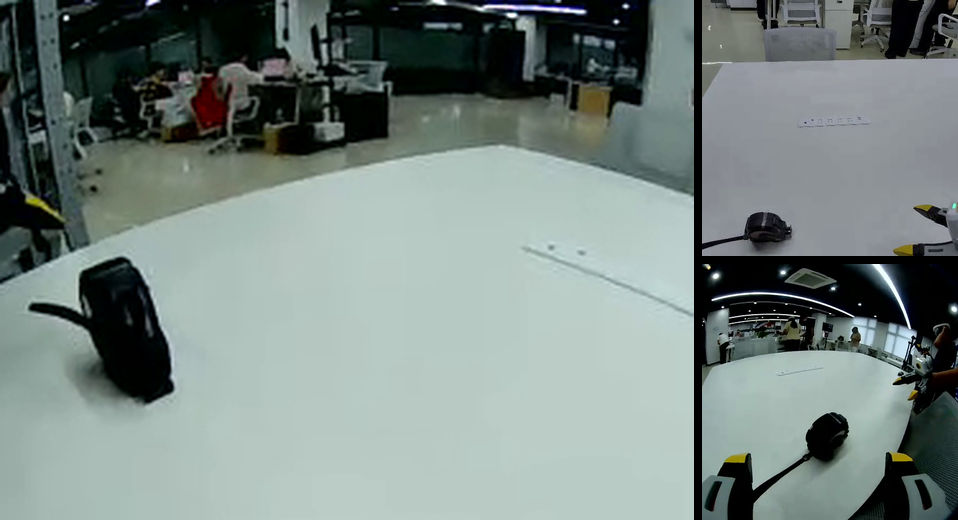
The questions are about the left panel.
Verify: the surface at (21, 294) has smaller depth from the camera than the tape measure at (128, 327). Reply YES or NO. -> NO
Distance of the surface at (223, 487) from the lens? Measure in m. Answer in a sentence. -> From the lens, the surface at (223, 487) is about 0.270 metres away.
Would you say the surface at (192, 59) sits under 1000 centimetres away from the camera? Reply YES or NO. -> YES
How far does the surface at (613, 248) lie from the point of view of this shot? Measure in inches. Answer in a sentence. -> Relative to the camera, the surface at (613, 248) sits at a depth of 24.0 inches.
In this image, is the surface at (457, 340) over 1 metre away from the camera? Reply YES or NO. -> NO
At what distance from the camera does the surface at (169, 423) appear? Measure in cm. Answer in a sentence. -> The range from the camera to the surface at (169, 423) is 32.6 centimetres.
